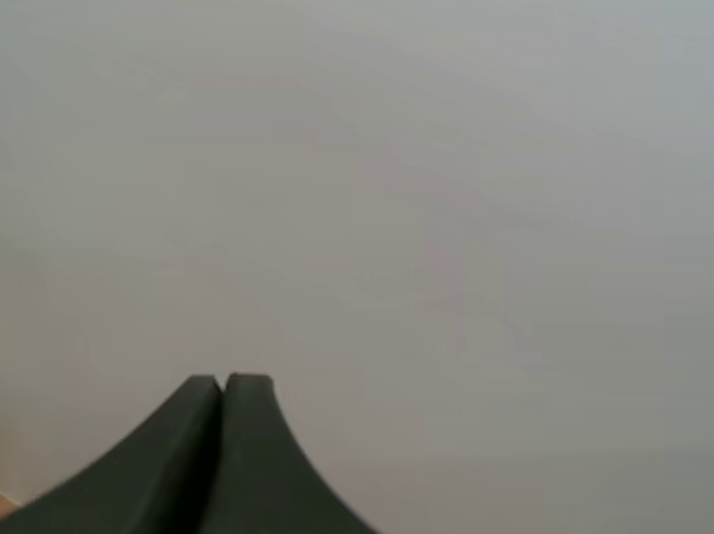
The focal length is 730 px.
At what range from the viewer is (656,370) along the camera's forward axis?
451 millimetres

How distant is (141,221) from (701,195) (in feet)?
1.221

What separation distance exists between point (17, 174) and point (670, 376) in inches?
19.16

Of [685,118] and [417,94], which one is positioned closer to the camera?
[685,118]

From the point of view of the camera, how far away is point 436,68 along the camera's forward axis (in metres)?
0.425

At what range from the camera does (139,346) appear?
578 millimetres

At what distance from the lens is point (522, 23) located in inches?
15.81

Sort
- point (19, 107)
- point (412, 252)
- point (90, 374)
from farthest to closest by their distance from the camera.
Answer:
point (90, 374) > point (19, 107) > point (412, 252)

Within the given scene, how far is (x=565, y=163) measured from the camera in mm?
423

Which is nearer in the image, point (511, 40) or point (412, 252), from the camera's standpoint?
point (511, 40)

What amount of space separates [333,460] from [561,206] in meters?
0.258

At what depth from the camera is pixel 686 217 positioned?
0.413 m

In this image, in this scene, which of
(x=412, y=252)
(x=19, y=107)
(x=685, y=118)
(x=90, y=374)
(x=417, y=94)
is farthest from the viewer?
(x=90, y=374)

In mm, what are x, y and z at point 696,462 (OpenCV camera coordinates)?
(207, 119, 466)

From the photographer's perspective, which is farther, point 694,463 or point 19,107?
point 19,107

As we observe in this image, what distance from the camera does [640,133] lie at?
404 mm

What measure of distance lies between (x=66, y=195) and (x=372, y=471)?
0.313m

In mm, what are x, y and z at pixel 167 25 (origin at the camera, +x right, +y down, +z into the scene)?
(-127, -163, 467)

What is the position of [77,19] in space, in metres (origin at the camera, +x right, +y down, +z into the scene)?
(-0.197, -0.175, 0.486)

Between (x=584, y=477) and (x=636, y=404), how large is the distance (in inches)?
2.55

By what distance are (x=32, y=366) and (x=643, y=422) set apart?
1.607 ft

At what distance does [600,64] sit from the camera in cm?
39.8

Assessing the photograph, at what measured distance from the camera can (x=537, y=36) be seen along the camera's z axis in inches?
15.82
